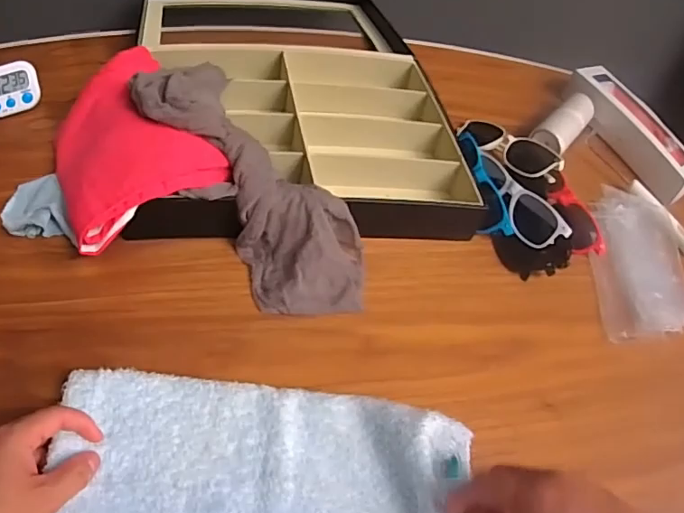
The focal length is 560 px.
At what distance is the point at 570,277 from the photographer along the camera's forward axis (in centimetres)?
55.2

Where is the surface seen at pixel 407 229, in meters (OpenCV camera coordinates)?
(0.071, -0.030, 0.598)

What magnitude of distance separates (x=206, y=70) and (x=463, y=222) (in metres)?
0.31

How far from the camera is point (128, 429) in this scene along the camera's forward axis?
35.5 centimetres

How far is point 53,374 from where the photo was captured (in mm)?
370

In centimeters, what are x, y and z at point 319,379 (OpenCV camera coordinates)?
(-1.6, 9.4, 42.1)

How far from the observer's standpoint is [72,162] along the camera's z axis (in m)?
0.46

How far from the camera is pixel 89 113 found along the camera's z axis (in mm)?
485

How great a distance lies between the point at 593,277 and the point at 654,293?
8.5 centimetres

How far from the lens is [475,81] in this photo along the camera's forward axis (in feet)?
2.23

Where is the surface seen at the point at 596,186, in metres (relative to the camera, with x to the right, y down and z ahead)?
(0.331, -0.100, 0.665)

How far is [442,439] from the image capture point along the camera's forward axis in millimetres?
391

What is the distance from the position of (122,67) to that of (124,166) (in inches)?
6.30

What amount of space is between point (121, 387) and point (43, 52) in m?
0.46

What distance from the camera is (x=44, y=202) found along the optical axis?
453 millimetres

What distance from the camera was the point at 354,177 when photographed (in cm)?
54.7

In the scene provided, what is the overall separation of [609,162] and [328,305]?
48.2 centimetres

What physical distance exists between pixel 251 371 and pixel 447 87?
1.448 ft
